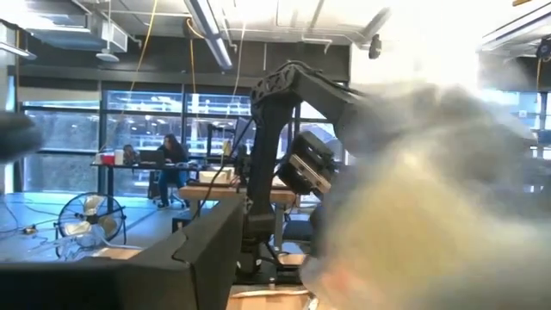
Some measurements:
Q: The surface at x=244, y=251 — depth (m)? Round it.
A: 0.59 m.
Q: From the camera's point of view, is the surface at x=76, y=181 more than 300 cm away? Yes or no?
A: Yes.
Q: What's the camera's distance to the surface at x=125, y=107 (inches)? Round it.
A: 175 in.
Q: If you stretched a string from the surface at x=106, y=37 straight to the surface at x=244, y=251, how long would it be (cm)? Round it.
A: 455 cm.
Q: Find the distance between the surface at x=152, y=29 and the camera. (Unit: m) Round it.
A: 4.27 m.
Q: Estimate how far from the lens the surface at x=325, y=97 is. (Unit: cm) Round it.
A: 38 cm.
